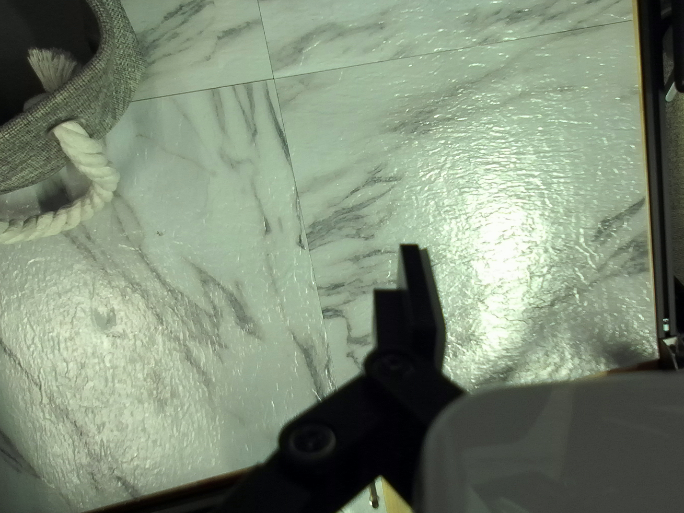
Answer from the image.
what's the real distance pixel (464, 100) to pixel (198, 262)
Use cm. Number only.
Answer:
25.3
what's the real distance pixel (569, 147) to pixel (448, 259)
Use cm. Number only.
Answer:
14.4
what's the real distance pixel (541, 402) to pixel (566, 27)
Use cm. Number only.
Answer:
44.6
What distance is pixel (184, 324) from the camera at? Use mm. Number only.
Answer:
416
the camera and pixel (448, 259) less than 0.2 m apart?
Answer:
no
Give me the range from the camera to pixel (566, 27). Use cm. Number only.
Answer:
43.1
